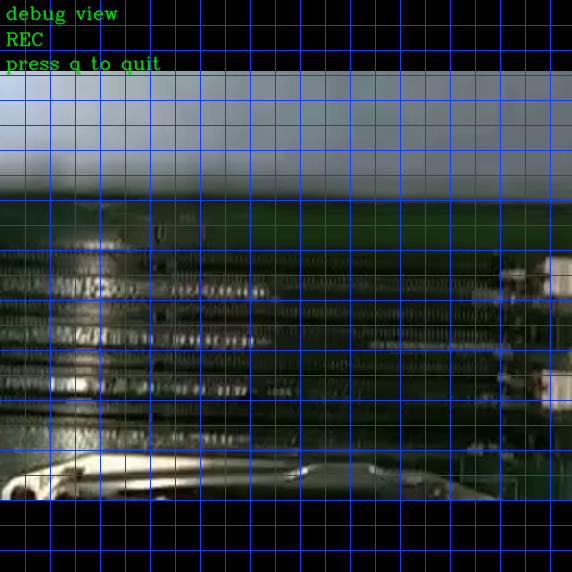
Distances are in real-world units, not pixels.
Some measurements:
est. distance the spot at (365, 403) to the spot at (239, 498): 3 centimeters
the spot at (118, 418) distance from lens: 18 centimeters
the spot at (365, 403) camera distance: 18 centimeters
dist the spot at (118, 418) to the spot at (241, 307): 3 centimeters
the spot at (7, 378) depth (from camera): 18 centimeters
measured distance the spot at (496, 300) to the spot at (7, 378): 10 centimeters
